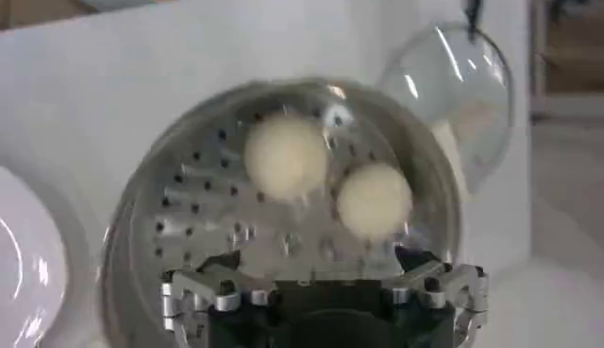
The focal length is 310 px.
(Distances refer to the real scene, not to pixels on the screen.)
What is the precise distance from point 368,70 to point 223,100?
1.046 ft

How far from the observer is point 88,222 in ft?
1.242

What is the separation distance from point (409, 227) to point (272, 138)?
7.67 inches

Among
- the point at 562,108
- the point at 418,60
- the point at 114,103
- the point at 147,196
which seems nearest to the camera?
the point at 147,196

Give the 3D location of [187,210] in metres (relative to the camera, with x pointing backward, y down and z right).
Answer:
(-0.275, 0.028, -0.105)

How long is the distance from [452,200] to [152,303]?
11.17 inches

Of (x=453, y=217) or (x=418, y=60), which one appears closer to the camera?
(x=453, y=217)

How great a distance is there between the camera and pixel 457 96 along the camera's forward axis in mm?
526

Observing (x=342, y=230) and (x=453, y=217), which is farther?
(x=342, y=230)

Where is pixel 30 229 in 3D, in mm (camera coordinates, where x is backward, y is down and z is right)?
(-345, 57, -310)

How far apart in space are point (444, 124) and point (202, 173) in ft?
0.753

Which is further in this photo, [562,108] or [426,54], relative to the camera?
[562,108]

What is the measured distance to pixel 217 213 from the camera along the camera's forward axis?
0.931 feet

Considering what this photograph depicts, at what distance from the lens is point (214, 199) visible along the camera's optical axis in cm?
28.1

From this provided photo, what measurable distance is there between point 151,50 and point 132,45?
0.020 m

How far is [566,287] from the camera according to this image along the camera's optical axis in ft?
1.811

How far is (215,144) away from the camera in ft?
0.887

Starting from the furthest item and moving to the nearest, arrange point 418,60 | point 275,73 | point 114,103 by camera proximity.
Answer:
point 418,60
point 275,73
point 114,103

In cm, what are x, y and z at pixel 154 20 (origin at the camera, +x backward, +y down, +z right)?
(-36.1, -18.7, -17.8)

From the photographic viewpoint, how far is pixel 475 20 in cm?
39.2

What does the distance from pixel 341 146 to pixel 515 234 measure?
0.533m

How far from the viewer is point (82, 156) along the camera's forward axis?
1.190 feet

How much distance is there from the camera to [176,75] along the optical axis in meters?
0.380
